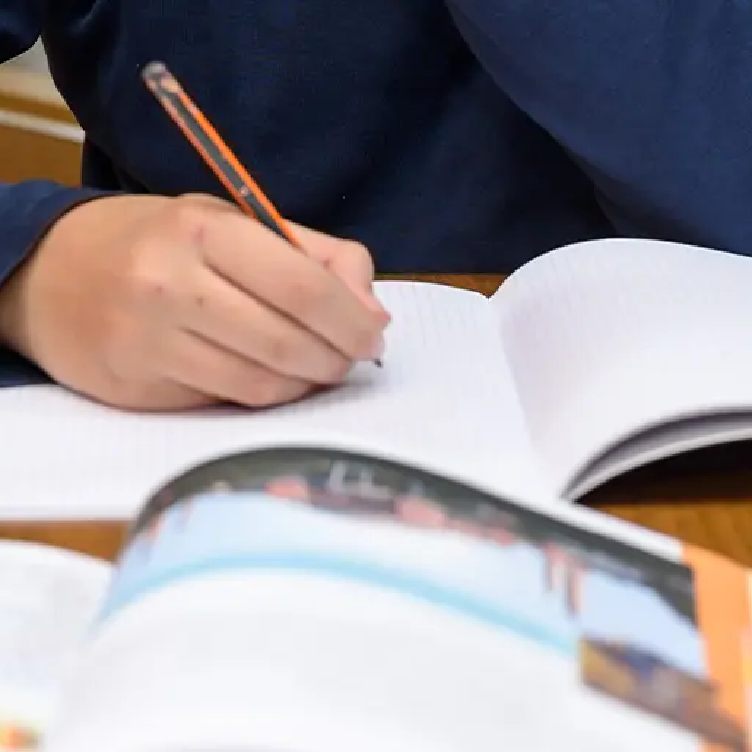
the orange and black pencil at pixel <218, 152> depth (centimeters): 113
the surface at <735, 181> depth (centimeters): 138
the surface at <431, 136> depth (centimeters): 152
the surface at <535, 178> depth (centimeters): 152
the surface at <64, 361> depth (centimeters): 114
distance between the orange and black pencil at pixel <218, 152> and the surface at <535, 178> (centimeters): 40
